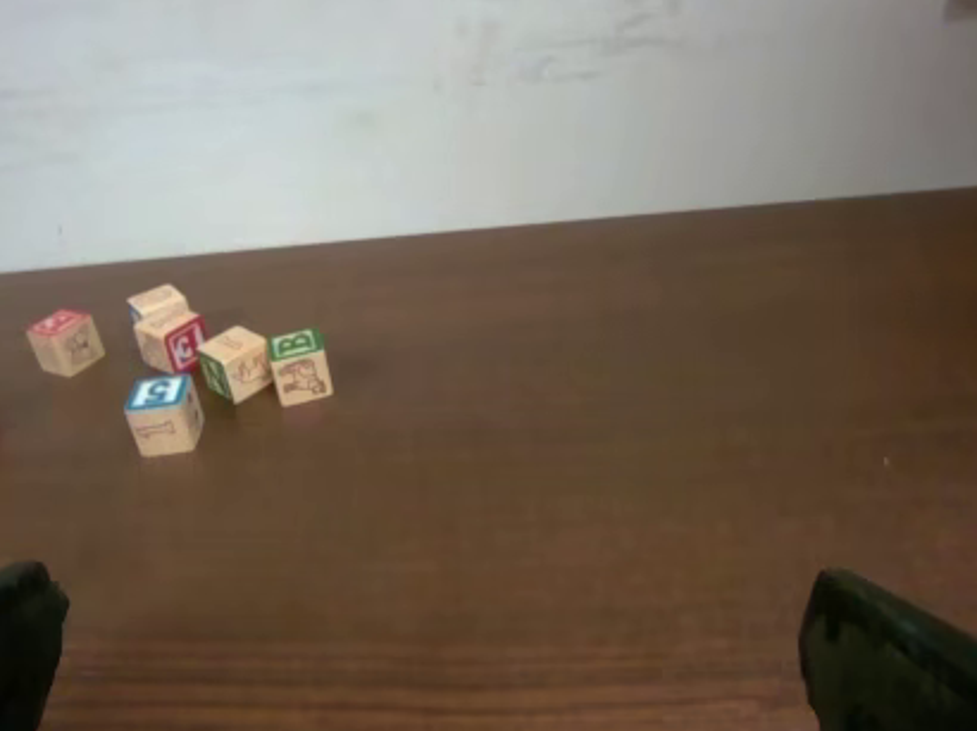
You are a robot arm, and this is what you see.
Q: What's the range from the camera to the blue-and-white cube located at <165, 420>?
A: Depth: 39.9cm.
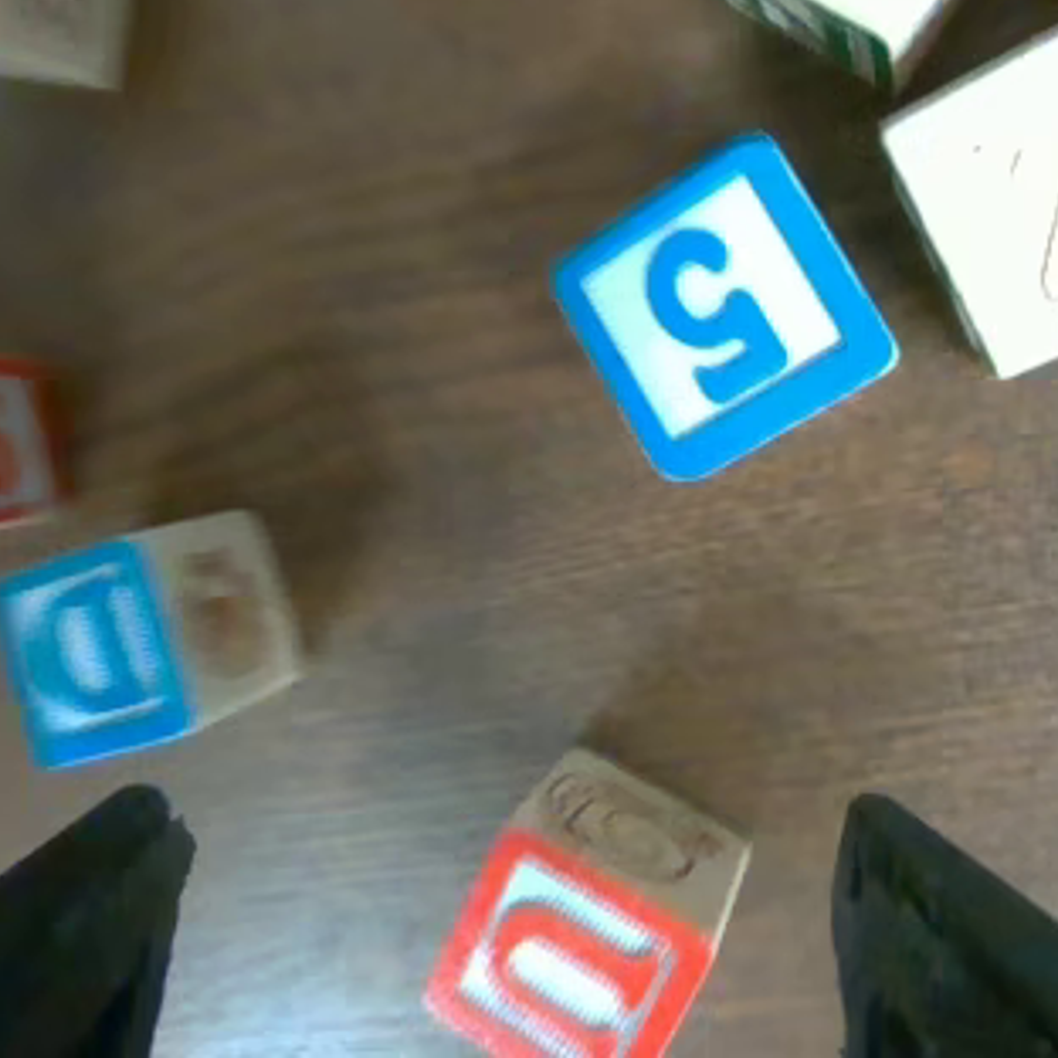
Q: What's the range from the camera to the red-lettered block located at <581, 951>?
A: Depth: 13.6cm.
